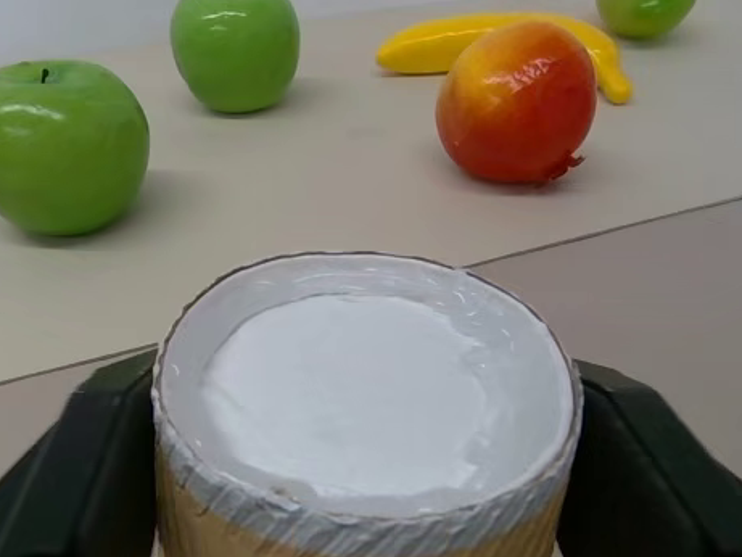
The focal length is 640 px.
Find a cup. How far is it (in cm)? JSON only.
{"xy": [367, 412], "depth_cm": 7.7}
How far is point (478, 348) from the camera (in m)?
0.09
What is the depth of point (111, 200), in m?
0.26
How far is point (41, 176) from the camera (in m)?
0.24
